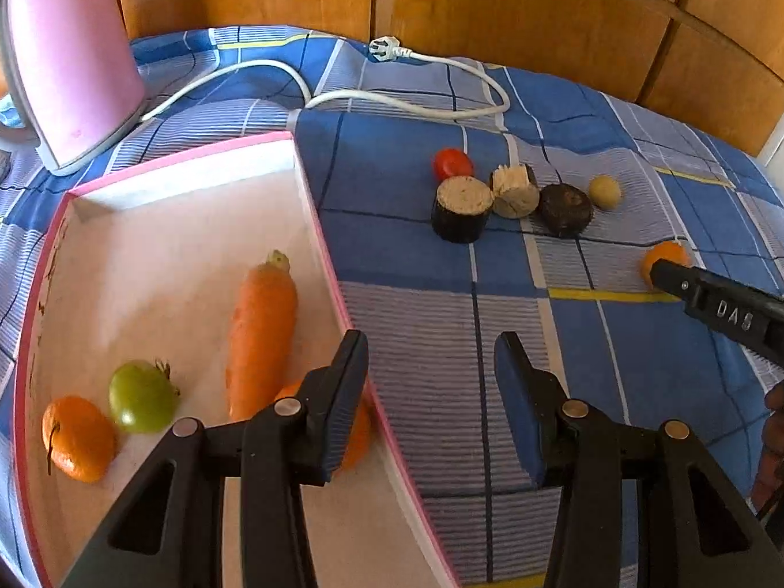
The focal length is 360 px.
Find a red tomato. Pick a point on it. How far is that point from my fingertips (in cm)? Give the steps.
Where the fingertips would meet: pixel (428, 338), depth: about 13.1 cm
Red tomato: pixel (449, 162), depth: about 23.0 cm
Forward = object depth - fingertip depth = 23.0 - 13.1 = 9.9 cm
Right of the fingertips: about 1.4 cm
Down from the fingertips: about -9.0 cm
Total distance = sqrt(forward^2 + right^2 + down^2) = sqrt(9.9^2 + 1.4^2 + (-9.0)^2) = 13.5 cm
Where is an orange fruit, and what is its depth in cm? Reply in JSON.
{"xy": [670, 248], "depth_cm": 20.3}
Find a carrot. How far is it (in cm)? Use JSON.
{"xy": [264, 319], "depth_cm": 13.0}
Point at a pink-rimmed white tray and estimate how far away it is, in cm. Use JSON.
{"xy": [149, 251], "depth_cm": 16.6}
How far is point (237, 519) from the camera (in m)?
0.095
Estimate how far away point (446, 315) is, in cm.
17.8
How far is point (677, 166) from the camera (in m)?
0.321
